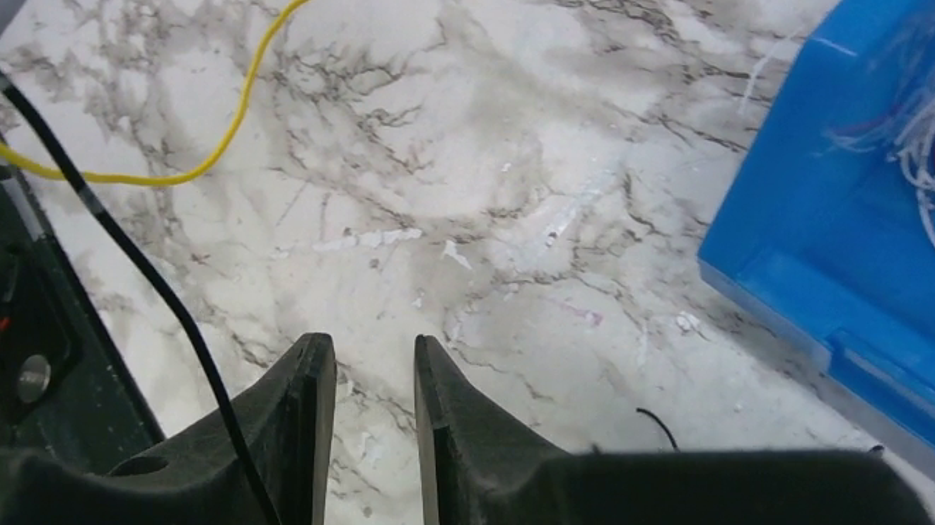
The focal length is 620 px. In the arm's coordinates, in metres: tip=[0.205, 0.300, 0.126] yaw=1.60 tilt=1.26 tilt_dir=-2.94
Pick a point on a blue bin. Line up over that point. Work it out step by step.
Blue bin: at (908, 304)
Going straight down, the gripper lands at: (512, 403)
Offset right in the picture ≈ 0.131 m
Offset up in the picture ≈ 0.020 m
Picture right, in the arm's axes = (cos(yaw), sin(yaw)) = (cos(1.60), sin(1.60)) = (-0.029, 1.000)
Picture up, in the arm's axes = (-sin(yaw), cos(yaw)) = (-1.000, -0.029)
Move = offset right × picture right + offset up × picture up = 0.131 × (-0.029, 1.000) + 0.020 × (-1.000, -0.029) = (-0.024, 0.130) m
Target = tip + move = (0.205, 0.300) + (-0.024, 0.130) = (0.181, 0.430) m
Length of the move = √((-0.024)² + 0.130²) = 0.132 m
Lined up already (within 0.02 m)? 0.132 ≥ 0.02, so no
